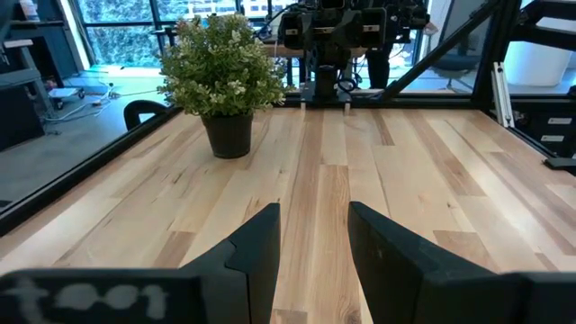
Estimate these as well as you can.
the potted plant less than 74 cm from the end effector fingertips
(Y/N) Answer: Y
